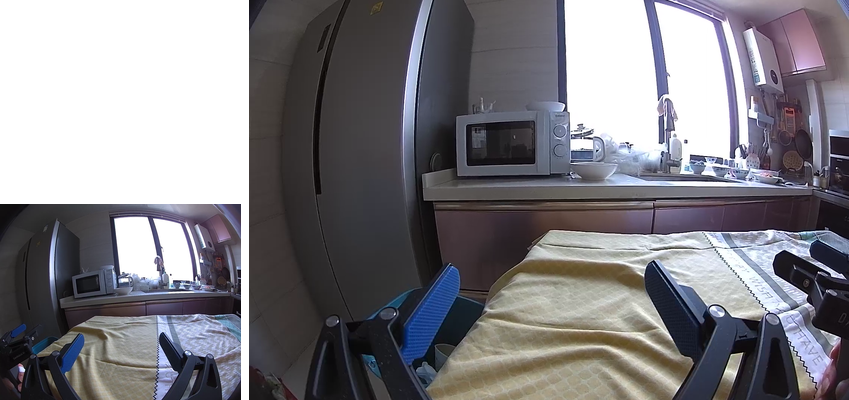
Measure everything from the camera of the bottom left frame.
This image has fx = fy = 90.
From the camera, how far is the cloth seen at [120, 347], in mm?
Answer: 256 millimetres
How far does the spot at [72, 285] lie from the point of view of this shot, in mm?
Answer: 966 millimetres
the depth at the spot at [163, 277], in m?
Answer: 1.085 metres
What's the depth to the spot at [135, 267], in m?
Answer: 1.262 metres
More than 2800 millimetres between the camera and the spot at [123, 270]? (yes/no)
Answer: no
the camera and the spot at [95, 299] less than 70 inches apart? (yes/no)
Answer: yes
